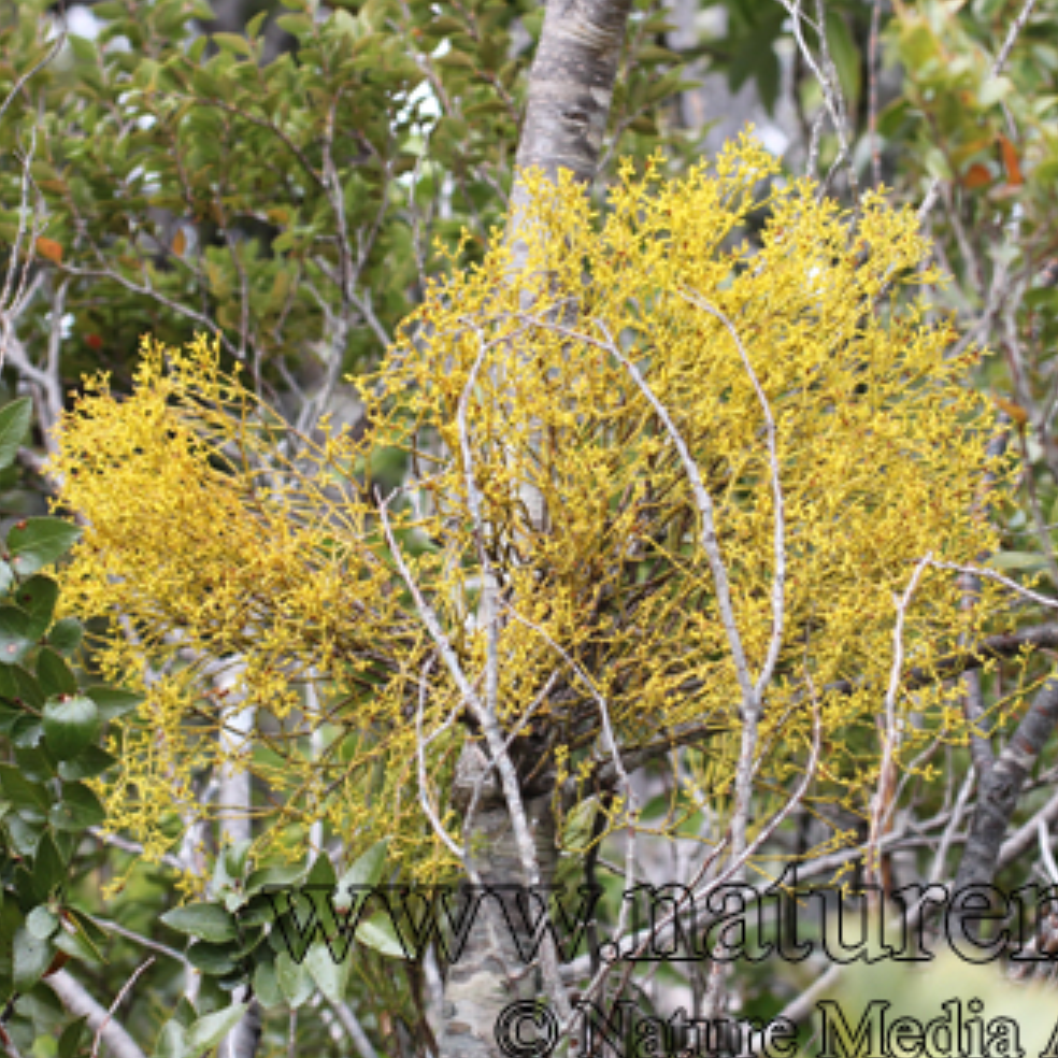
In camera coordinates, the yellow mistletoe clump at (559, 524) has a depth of 104.2 cm.
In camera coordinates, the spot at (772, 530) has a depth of 104.9 cm.
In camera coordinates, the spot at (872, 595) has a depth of 103.0 cm.
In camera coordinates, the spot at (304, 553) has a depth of 105.8 cm.
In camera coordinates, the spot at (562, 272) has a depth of 106.5 cm.
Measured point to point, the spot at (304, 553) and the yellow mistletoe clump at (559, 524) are 15.0 cm apart.
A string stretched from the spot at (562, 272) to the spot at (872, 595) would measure 25.7 cm.
